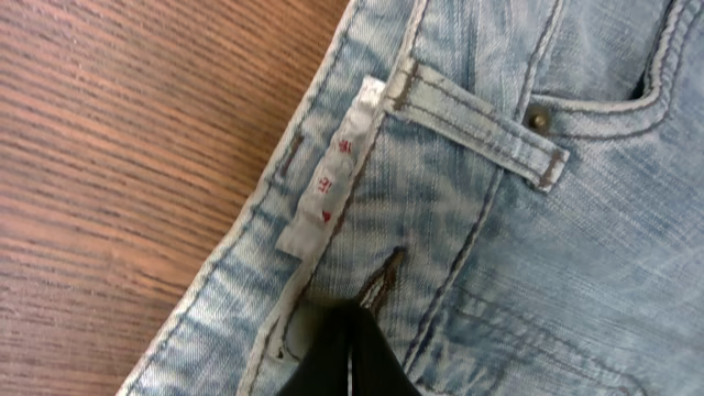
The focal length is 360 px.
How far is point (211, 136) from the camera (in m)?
0.090
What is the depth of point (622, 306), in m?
0.131
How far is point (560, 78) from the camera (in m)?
0.104
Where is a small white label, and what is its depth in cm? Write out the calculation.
Pixel: (328, 187)
Endpoints: (293, 255), (384, 85)
Size in pixels = sqrt((384 - 293)^2 + (255 - 85)^2) = 193 px
True size ≈ 5.1 cm
Distance from the camera = focal length * true size / size in pixels = 360 * 5.1 / 193 = 9.5 cm
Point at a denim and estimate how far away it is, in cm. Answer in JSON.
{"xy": [541, 295], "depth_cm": 11.9}
